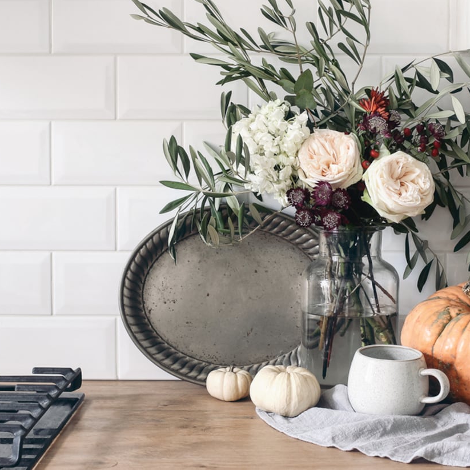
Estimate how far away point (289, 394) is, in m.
1.058
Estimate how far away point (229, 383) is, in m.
1.160
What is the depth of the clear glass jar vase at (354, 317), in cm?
116.8
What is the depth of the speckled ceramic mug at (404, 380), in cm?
101.4
